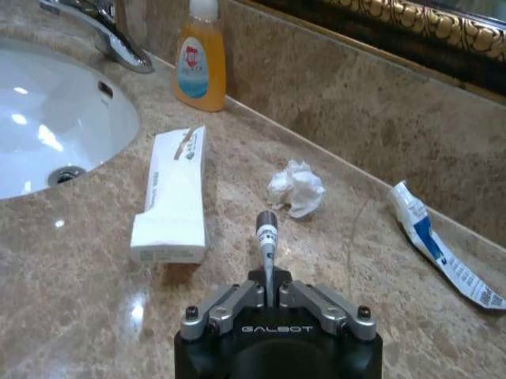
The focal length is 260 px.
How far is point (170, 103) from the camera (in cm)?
42.7
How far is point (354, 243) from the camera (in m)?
0.288
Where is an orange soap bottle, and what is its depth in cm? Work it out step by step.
Position in the image: (201, 76)
Endpoints: (178, 56), (224, 56)
Apparent span = 224 - 178 = 46 px
True span: about 7.3 cm
Depth = focal length * true span / apparent span = 260 * 7.3 / 46 = 41.3 cm
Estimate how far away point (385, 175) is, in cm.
38.7
